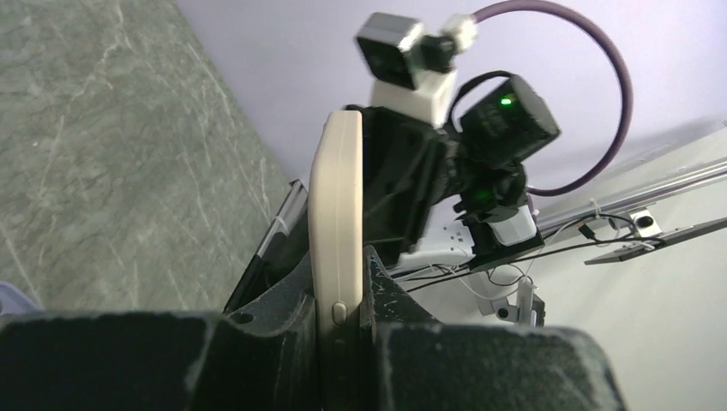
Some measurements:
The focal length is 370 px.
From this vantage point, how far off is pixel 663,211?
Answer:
Estimated at 79.4 centimetres.
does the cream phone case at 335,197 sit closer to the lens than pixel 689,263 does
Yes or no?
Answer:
yes
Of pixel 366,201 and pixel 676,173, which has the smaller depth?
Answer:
Pixel 366,201, by the look of it.
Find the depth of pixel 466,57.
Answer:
About 65.2 centimetres.
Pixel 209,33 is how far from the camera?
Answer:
64.9 centimetres, roughly.
